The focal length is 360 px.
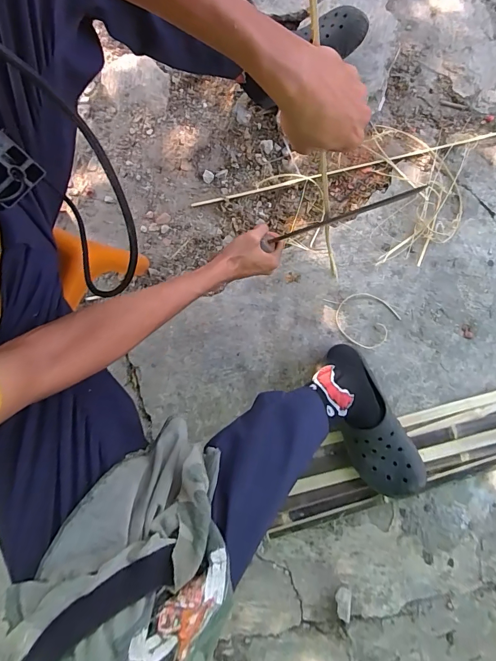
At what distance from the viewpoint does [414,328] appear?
76.6 cm

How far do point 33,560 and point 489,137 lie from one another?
105.9cm

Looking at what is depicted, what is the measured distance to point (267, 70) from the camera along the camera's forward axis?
0.225m

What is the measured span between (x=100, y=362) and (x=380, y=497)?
0.603 meters

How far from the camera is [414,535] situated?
31.99 inches

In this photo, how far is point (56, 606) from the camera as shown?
39.3 centimetres

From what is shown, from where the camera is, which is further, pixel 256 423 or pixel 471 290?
pixel 471 290

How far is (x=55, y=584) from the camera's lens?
1.320 feet

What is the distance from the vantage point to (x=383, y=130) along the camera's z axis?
0.684 metres

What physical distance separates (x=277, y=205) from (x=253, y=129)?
19.1 centimetres

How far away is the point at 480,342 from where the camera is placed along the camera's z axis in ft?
2.506

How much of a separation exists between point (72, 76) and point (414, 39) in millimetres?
800

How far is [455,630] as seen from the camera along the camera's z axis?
827mm

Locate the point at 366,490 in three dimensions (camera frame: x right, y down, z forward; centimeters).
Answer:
(24.1, 28.6, 78.5)

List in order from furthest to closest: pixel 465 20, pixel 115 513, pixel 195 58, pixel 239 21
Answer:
1. pixel 465 20
2. pixel 195 58
3. pixel 115 513
4. pixel 239 21

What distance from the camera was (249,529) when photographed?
50.7 cm

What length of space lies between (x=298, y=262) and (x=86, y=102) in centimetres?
67.8

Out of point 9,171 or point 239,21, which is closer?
point 239,21

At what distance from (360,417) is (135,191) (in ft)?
2.262

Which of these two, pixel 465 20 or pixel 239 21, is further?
pixel 465 20

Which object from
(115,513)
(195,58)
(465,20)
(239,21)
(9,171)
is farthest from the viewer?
(465,20)

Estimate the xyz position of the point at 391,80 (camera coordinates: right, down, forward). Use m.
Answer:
(0.355, -0.618, 0.718)

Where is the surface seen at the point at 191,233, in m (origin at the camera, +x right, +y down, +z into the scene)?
(-0.128, -0.242, 0.817)
